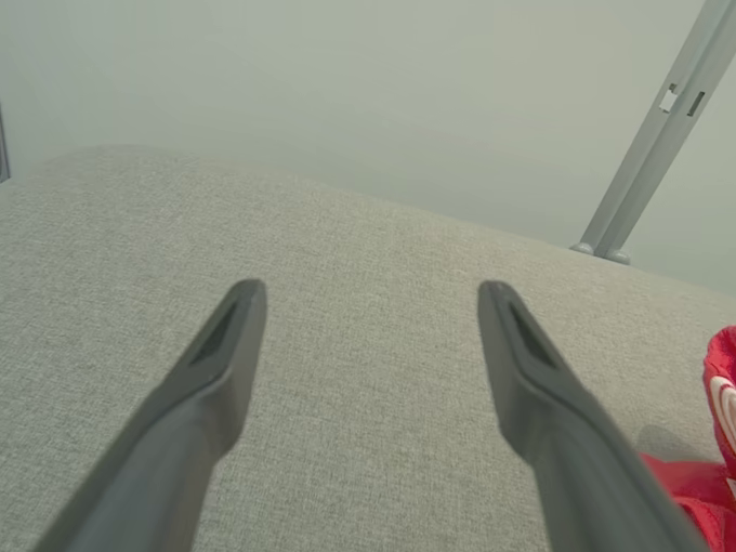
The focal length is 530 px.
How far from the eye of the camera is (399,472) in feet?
0.829

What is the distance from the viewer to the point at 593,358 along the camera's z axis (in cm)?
35.7

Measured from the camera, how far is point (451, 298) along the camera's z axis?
0.376 metres

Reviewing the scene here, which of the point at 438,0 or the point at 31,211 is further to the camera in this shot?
the point at 438,0

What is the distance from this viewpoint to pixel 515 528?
0.801ft

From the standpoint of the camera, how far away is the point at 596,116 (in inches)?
26.79

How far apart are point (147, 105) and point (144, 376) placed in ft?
1.932

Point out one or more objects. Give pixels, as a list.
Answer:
- garment [702, 502]

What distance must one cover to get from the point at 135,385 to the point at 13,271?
4.76 inches

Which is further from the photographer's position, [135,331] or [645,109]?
[645,109]

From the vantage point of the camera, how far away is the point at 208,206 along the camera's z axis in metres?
0.409

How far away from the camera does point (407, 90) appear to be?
686 millimetres

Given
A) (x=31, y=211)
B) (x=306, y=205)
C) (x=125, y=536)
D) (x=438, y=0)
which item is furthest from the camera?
(x=438, y=0)

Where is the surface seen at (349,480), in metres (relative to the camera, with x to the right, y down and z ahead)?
(-0.009, 0.094, 0.243)

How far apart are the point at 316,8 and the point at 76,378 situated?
1.792ft

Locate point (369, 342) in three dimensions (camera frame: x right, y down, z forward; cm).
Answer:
(0.1, 4.0, 31.7)

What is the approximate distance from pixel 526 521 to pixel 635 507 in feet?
0.672

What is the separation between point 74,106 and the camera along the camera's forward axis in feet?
2.458
